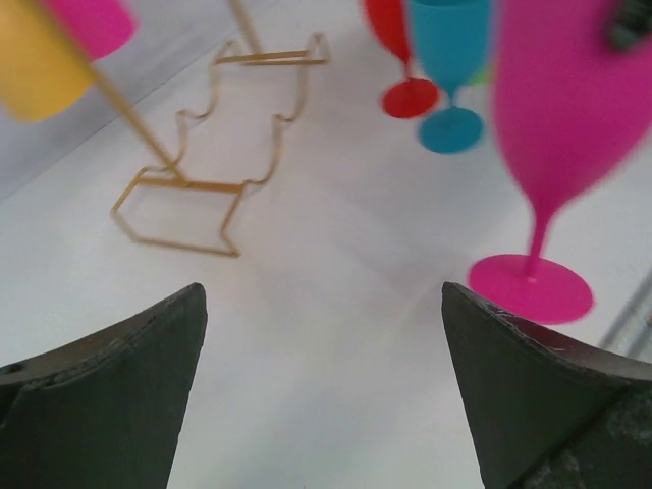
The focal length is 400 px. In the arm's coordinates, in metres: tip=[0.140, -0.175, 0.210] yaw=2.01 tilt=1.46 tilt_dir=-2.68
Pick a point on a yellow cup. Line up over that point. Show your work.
Yellow cup: pixel (42, 78)
Going straight down, the gripper lands at: (387, 405)
Gap right in the image ≈ -0.239 m
Gap up in the image ≈ 0.227 m
Image right, in the arm's axes = (cos(yaw), sin(yaw)) = (cos(2.01), sin(2.01)) = (-0.425, 0.905)
Image up, in the arm's axes = (-sin(yaw), cos(yaw)) = (-0.905, -0.425)
Move = gap right * image right + gap up * image up = -0.239 * (-0.425, 0.905) + 0.227 * (-0.905, -0.425) = (-0.104, -0.313) m
Target = tip + move = (0.140, -0.175) + (-0.104, -0.313) = (0.036, -0.488) m
Distance to move = sqrt((-0.104)^2 + (-0.313)^2) = 0.330 m
Lined up to begin with (within 0.02 m)? 0.330 >= 0.02, so no
